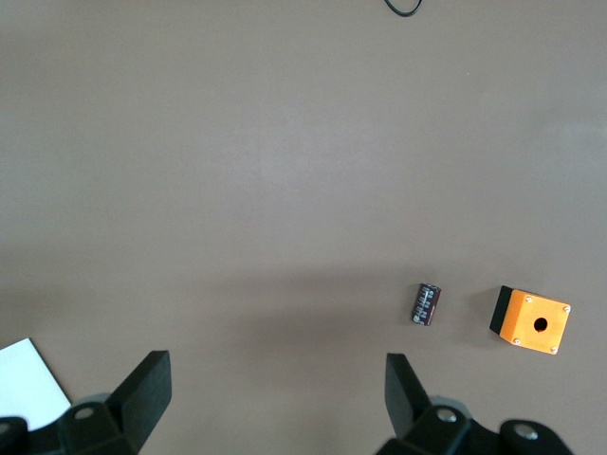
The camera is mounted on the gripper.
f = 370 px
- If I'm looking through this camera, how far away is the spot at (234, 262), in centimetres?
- Around 58.2 cm.
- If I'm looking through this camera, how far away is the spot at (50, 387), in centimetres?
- Around 57.5 cm.
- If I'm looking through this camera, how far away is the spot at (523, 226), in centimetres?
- Around 58.4 cm.
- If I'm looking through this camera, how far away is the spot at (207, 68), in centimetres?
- Around 56.0 cm.
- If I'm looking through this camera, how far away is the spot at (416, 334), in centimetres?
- Around 59.4 cm.
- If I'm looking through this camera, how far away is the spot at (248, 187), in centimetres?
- Around 57.4 cm.
